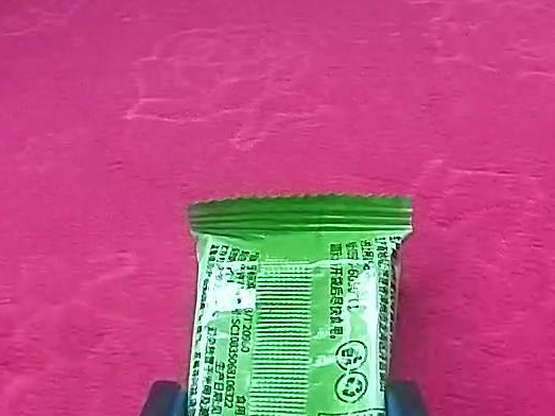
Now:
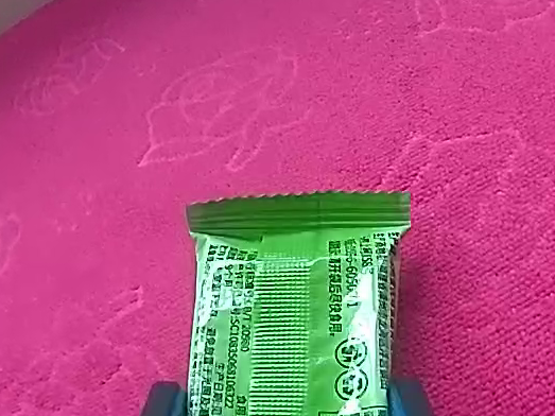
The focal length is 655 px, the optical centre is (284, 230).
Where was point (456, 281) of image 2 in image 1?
[485, 309]
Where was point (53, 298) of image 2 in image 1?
[19, 243]
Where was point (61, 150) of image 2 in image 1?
[27, 79]
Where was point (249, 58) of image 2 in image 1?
[255, 35]
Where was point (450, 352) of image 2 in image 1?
[476, 377]
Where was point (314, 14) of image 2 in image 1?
[326, 8]
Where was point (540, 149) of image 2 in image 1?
out of view
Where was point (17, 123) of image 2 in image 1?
out of view
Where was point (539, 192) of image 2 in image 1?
out of view
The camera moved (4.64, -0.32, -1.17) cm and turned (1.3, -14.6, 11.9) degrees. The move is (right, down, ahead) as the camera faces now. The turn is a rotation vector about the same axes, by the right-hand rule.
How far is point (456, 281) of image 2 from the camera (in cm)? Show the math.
In image 1: (485, 309)
Lens distortion: too large to triangulate
Estimated depth ~ 14.4 cm
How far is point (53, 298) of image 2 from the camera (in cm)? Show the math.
In image 1: (19, 243)
Lens distortion: too large to triangulate
Estimated depth ~ 19.5 cm
